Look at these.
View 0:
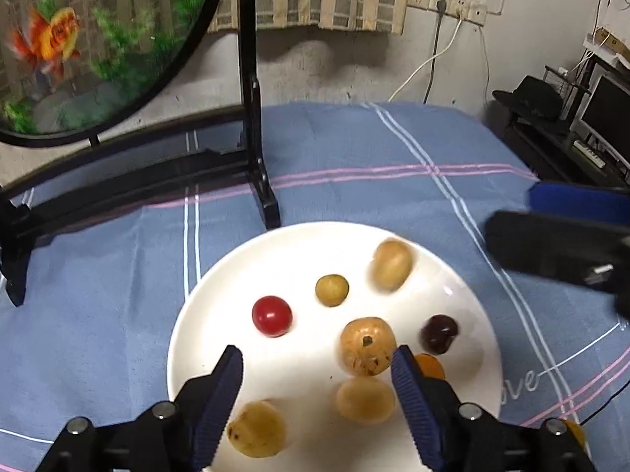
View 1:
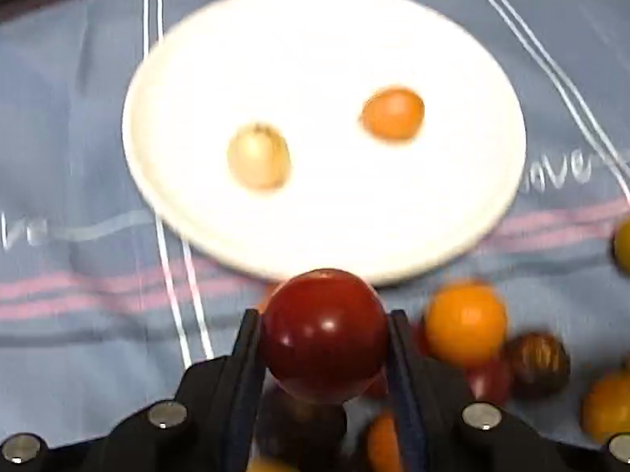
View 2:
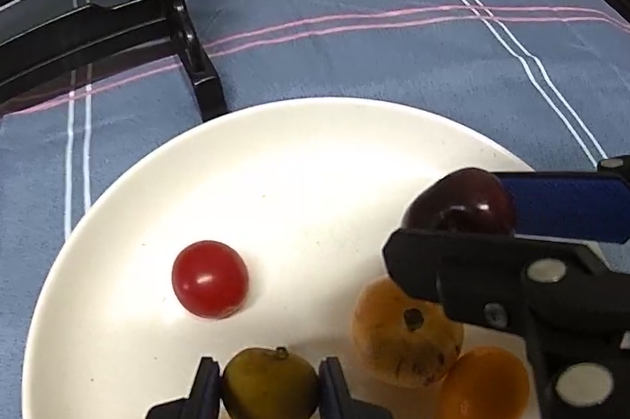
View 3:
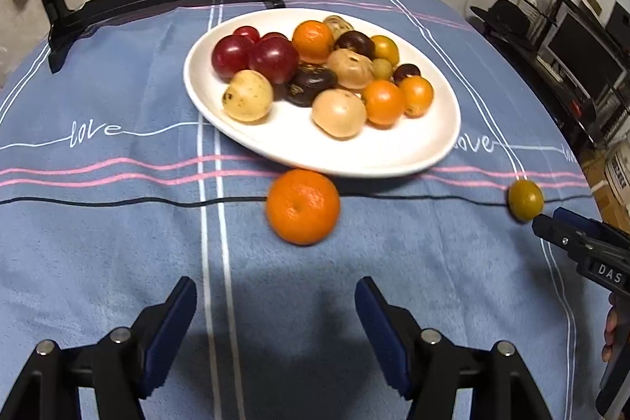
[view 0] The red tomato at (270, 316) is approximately 3.0 cm in width.
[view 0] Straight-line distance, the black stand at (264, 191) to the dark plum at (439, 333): 22.2 cm.
